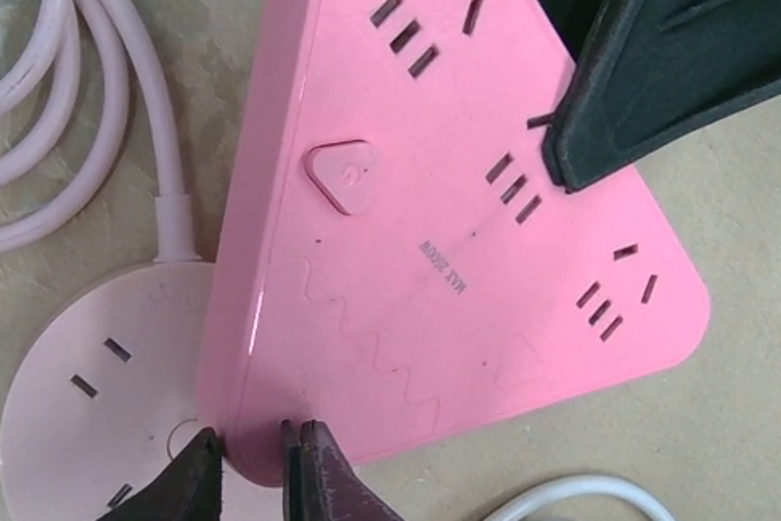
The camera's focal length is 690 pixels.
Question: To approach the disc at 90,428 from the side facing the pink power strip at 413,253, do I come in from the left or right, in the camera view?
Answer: right

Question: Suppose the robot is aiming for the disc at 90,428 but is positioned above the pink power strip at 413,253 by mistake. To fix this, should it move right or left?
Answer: left

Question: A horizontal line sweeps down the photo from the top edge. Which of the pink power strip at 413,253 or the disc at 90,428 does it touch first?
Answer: the pink power strip

